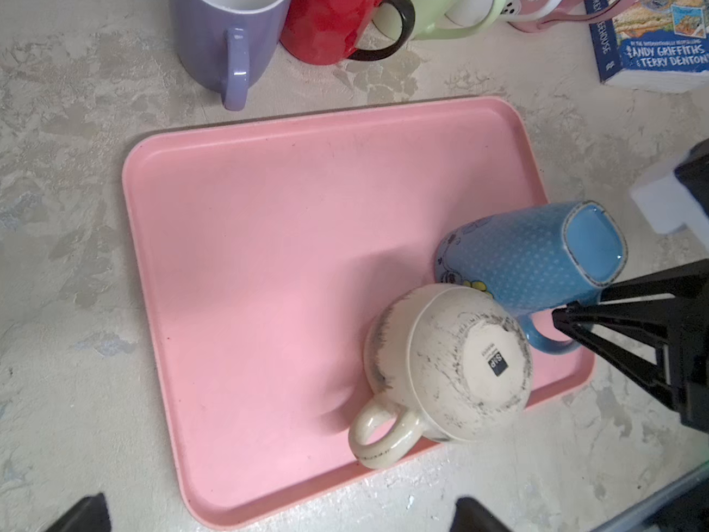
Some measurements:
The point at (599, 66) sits 49.2 cm from the camera.
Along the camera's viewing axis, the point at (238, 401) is 25.4 cm out.
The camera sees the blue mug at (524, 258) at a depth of 28.2 cm.
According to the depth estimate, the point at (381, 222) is 33.3 cm from the camera.
